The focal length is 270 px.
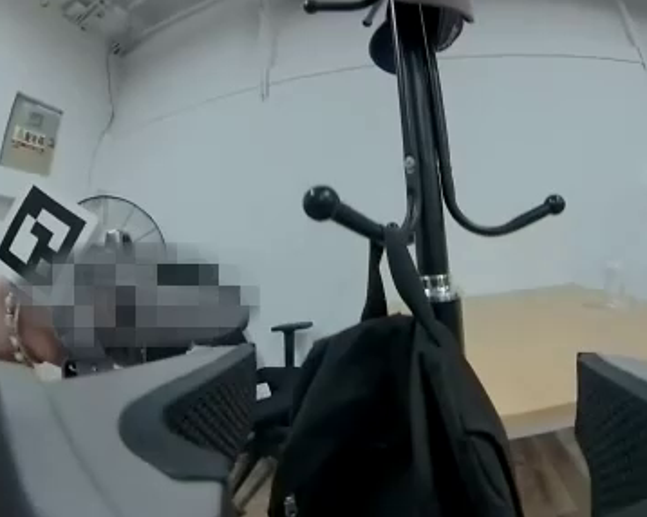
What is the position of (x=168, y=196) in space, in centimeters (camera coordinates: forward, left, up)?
(184.8, 107.6, 39.3)

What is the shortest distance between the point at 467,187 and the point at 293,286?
1.048 m

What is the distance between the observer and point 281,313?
61.19 inches

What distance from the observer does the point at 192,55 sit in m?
1.820

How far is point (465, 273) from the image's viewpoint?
1.203 meters

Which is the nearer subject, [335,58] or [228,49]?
[335,58]

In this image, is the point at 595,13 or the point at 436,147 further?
the point at 595,13

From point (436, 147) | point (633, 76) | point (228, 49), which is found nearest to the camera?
point (436, 147)

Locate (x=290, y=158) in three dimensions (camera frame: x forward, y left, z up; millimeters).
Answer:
(1511, 205, 554)

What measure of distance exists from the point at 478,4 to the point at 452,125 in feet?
3.072

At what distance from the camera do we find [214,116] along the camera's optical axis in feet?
5.628

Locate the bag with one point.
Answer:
[384,490]

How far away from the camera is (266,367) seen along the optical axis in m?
1.436

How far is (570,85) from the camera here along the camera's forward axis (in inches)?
36.27

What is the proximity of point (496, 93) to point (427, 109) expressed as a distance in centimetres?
138.2

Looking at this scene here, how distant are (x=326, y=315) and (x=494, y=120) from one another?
4.499 feet

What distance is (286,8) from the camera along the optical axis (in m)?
1.540

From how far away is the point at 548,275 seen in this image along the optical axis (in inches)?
41.36
